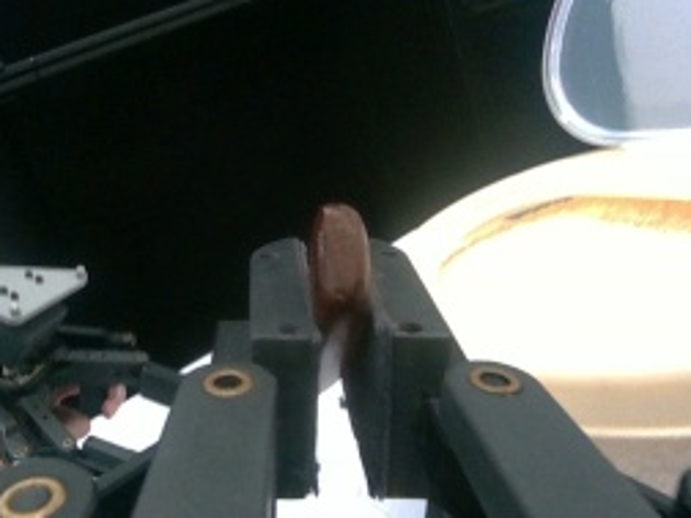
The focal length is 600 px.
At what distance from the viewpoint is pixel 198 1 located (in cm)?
114.4

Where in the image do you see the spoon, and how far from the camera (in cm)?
(341,261), 9.2 cm

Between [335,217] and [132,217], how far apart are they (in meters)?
1.160

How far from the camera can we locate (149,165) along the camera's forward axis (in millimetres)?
1165

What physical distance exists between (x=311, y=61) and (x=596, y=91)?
1.057 metres

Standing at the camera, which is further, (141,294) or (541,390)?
(141,294)

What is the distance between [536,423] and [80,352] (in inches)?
13.72

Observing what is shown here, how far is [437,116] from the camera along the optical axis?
4.977ft

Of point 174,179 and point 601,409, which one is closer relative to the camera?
point 601,409

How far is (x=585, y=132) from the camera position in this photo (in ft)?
1.080

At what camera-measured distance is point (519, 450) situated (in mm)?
62

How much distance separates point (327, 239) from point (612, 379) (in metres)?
0.126

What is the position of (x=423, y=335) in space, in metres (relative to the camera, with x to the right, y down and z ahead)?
(0.010, 0.010, 0.079)

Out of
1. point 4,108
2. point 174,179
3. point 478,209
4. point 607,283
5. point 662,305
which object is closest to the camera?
point 662,305

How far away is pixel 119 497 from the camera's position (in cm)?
6.4

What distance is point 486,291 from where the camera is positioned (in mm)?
268

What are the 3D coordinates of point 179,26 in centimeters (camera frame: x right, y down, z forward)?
(-32.4, -45.5, 112.6)

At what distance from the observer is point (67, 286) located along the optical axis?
0.321 metres
